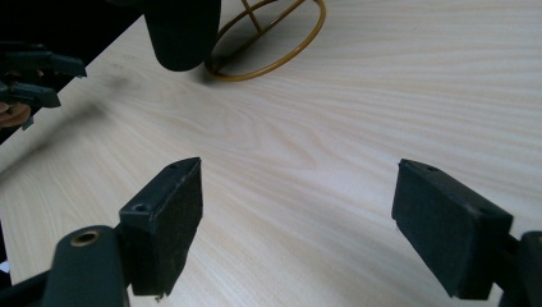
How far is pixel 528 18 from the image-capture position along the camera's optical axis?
195 mm

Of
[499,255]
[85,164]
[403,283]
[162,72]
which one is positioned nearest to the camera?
[499,255]

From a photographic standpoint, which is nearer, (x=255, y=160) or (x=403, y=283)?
(x=403, y=283)

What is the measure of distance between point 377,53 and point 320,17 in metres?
0.09

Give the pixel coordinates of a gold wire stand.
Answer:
(257, 31)

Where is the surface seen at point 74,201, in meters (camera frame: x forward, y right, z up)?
(0.311, -0.221, -0.054)

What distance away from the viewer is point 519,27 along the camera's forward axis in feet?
0.64

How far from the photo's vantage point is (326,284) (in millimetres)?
155

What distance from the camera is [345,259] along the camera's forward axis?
0.16 metres

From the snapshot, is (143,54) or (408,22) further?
(143,54)

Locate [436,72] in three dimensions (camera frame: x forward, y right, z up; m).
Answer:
(0.203, 0.122, 0.059)

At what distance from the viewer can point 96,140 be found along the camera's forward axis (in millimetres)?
371

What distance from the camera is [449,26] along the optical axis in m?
0.22

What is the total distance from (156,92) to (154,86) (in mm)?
20

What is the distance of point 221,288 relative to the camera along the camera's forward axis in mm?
180

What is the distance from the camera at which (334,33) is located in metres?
0.28

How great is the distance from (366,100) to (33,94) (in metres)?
0.37

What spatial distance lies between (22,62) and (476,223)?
1.631ft
